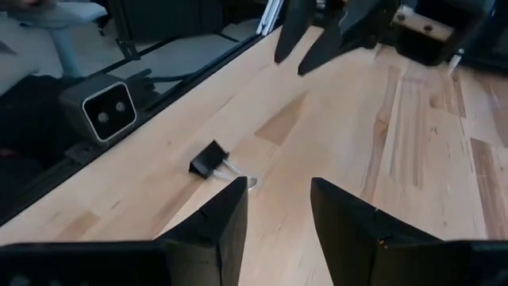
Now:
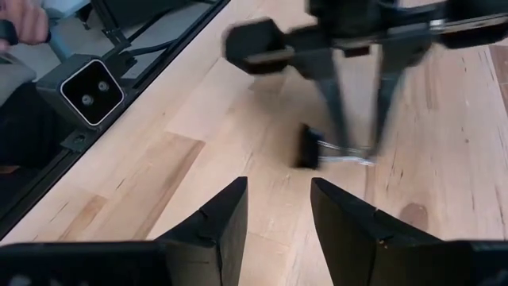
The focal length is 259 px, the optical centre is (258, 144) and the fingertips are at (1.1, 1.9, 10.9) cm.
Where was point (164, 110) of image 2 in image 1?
[171, 139]
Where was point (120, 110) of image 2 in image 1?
[129, 130]
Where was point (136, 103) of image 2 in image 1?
[146, 126]
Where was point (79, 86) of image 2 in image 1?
[99, 104]
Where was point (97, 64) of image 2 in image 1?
[121, 87]
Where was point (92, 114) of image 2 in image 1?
[103, 131]
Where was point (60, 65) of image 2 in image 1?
[82, 78]
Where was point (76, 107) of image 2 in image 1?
[92, 123]
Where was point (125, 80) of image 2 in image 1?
[140, 102]
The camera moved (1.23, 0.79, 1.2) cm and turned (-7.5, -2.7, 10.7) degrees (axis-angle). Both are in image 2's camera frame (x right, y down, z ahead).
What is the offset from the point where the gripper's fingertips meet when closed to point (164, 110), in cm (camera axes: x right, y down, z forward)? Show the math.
Match in image 1: (171, 139)
Lens distortion: small
Without the rotation = (171, 139) rotated by (7.5, 2.7, -10.7) degrees = (181, 120)
Disparity in x = 181 − 164 = 17 px
Pixels from centre = 181 − 258 = -77 px
Depth = (focal length × move right − pixels from centre × move ahead) / disparity = (259 × 1.23 − (-77) × 1.2) / 17 = (318.57 − (-92.4)) / 17 = 410.97 / 17 = 24.2 cm
Right of the camera = (x − centre x) × depth / focal length = (164 − 258) × 24.2 / 259 = -8.8 cm
Down from the camera = (y − centre y) × depth / focal length = (110 − 144) × 24.2 / 259 = -3.2 cm
From the fingertips = (right, down, depth) − fingertips = (-8.8, -3.2, 24.2) − (1.1, 1.9, 10.9) = (-9.9, -5.1, 13.3) cm
Is that point where the fingertips would close? no
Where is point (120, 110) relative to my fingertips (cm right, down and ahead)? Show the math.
Match in image 1: (129, 130)
Lens distortion: small
Without the rotation = (129, 130) rotated by (7.5, 2.7, -10.7) degrees = (139, 119)
Disparity in x = 139 − 120 = 19 px
Pixels from centre = 139 − 258 = -119 px
Depth = (focal length × move right − pixels from centre × move ahead) / disparity = (259 × 1.23 − (-119) × 1.2) / 19 = (318.57 − (-142.8)) / 19 = 461.37 / 19 = 24.3 cm
Right of the camera ≈ -13.1 cm
Down from the camera ≈ -3.2 cm
From the fingertips = (right, down, depth) − fingertips = (-13.1, -3.2, 24.3) − (1.1, 1.9, 10.9) = (-14.2, -5.1, 13.4) cm
Is that point where the fingertips would close? no
